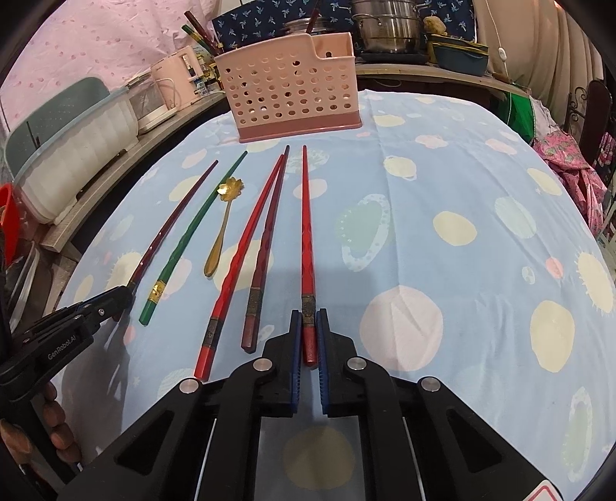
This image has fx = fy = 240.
**Depth to pixel (301,123), please. Don't use digits.**
thirty centimetres

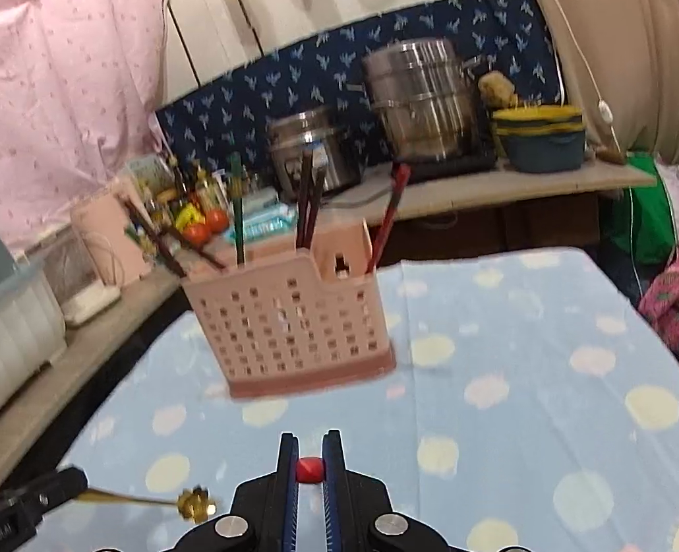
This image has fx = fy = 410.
**Depth to pixel (411,152), please. Don't use digits.**
one hundred five centimetres

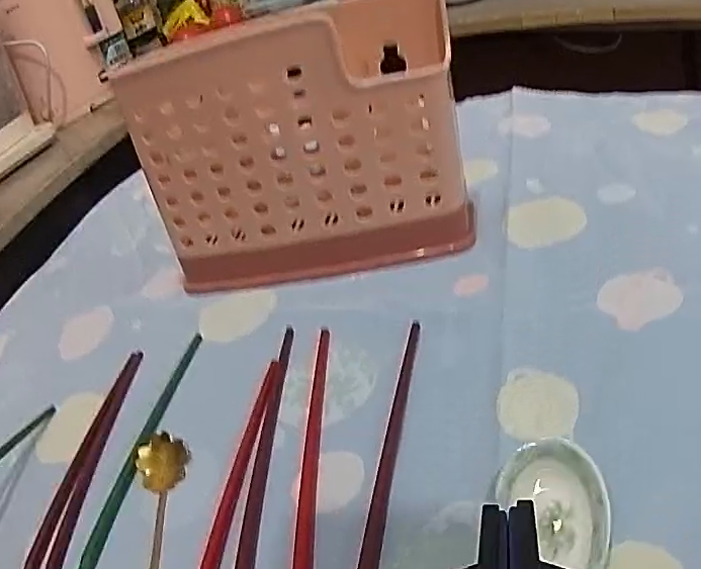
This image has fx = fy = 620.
**Depth to pixel (393,437), please. Don't use digits.**
twenty-five centimetres

